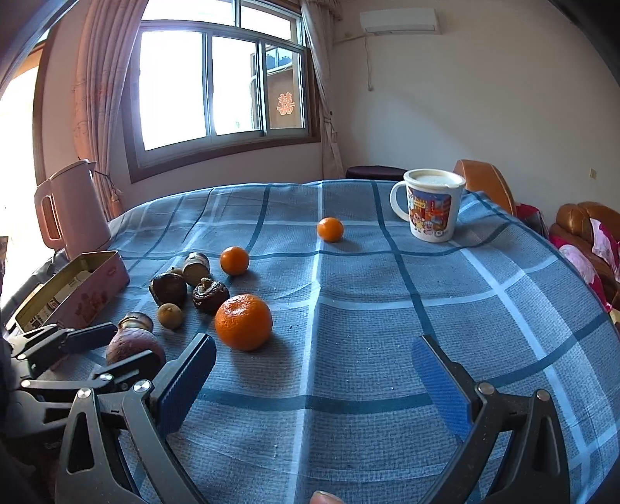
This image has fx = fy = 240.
Q: Is it the spot at pixel (407, 429) or the spot at pixel (335, 255) that's farther from the camera?
A: The spot at pixel (335, 255)
Q: distance camera the spot at pixel (428, 191)
A: 28.4 centimetres
Q: Work out how far the spot at pixel (445, 128) is from the camera's viewpoint.
A: 170.7 centimetres
Q: Is the distance from the camera to the spot at pixel (441, 96) smaller than the distance from the camera to the spot at pixel (359, 104)? (Y/N)
A: Y
Q: How much distance separates the camera from the spot at pixel (466, 302)?
A: 20.6 centimetres
Q: how far is it the spot at pixel (428, 191) to the spot at pixel (335, 255)
A: 15.6 centimetres
Q: how far apart the spot at pixel (407, 429) and the spot at pixel (441, 96)
A: 250.0 centimetres
